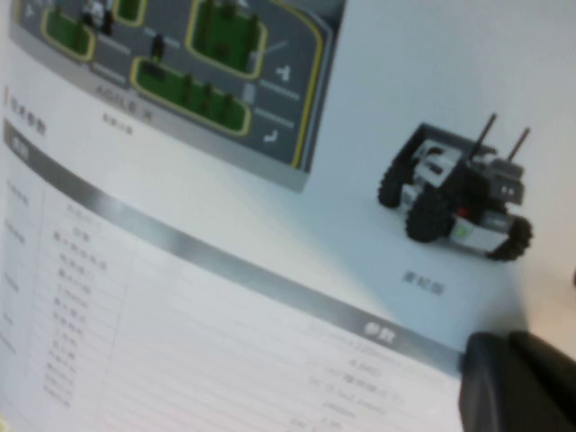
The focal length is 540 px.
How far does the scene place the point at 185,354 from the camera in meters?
0.15

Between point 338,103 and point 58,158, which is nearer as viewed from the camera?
point 338,103

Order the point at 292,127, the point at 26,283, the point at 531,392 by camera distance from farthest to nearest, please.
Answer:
1. the point at 26,283
2. the point at 292,127
3. the point at 531,392

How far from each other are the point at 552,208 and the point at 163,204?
3.31 inches

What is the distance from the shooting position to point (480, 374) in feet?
0.34

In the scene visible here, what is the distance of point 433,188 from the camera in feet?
0.36

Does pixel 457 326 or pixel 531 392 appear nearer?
pixel 531 392

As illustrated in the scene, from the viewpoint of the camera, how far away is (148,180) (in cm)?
12.9

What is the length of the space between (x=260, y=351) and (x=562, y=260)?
72 mm

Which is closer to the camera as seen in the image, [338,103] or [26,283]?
[338,103]

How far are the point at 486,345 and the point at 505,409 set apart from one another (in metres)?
0.02

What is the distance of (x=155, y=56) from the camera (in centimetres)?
11.6

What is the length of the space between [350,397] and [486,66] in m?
0.08

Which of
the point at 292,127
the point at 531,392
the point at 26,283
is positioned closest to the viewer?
the point at 531,392

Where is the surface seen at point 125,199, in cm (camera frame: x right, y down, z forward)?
(-3.9, -0.7, 13.3)

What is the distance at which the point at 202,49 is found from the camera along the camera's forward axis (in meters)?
0.11

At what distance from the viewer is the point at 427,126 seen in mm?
106

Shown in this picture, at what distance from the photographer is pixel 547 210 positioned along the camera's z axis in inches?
4.14

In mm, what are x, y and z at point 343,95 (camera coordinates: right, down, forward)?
(11, -26, 107)

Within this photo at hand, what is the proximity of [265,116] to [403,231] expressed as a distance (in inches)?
1.49

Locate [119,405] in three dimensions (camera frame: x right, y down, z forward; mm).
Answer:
(-49, 52, 162)

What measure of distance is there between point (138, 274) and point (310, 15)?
0.254 ft

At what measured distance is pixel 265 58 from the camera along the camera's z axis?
0.357 ft
